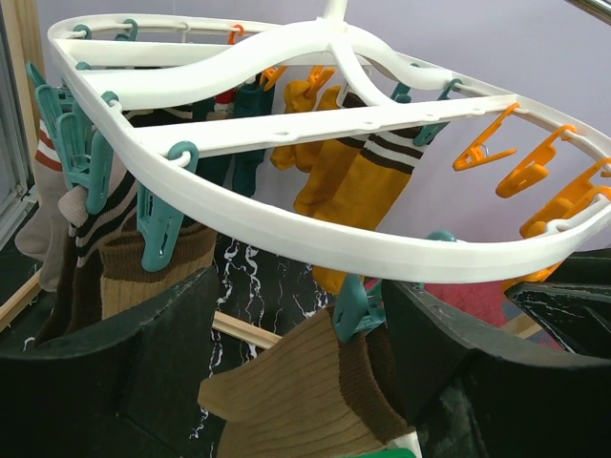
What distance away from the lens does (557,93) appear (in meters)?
0.585

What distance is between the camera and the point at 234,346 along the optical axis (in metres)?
0.584

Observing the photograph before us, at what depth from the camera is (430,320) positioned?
9.6 cm

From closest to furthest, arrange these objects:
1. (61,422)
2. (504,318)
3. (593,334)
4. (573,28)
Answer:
(61,422), (593,334), (573,28), (504,318)

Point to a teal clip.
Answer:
(355, 310)

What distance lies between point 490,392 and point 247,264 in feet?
2.122

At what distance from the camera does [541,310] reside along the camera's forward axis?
209mm

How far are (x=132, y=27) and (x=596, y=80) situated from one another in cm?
65.4

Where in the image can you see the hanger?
(286,229)

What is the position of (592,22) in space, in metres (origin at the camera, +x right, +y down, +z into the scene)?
(0.397, -0.292, 0.513)

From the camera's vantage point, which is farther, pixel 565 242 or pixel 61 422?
pixel 565 242

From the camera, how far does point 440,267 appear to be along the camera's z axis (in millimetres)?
127

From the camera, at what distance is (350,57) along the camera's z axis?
26.0cm

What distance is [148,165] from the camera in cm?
12.6

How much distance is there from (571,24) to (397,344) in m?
0.612

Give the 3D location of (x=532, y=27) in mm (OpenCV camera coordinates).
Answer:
(316, -288, 516)

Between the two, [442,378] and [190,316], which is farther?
[190,316]

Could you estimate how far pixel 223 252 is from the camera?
0.698m

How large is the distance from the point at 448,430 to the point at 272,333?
1.734 ft
